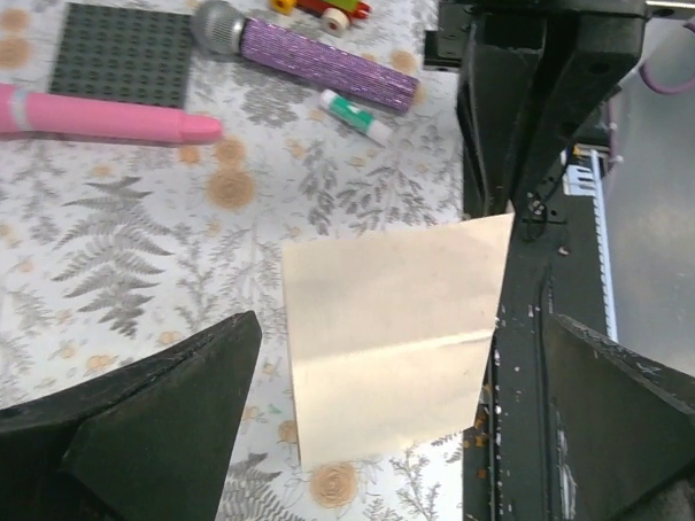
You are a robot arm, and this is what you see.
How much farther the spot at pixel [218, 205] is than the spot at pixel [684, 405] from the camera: 42.2 cm.
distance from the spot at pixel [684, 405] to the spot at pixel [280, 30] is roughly 52.9 cm
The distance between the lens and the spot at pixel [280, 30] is 51.8 cm.
